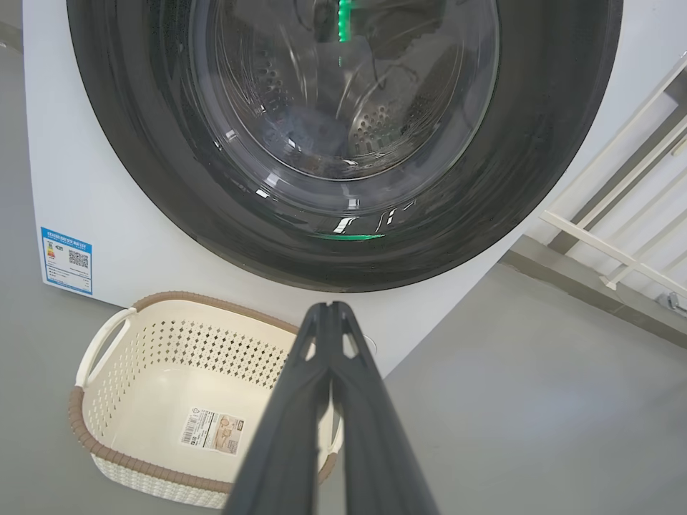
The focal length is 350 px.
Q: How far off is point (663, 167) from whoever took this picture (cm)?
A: 121.4 centimetres
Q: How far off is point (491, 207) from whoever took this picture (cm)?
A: 36.2 centimetres
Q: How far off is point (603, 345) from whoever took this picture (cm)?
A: 119.4 centimetres
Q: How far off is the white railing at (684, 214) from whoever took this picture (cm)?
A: 129.7 centimetres
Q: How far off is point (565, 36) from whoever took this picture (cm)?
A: 27.0 centimetres
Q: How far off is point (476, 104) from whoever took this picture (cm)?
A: 32.5 centimetres
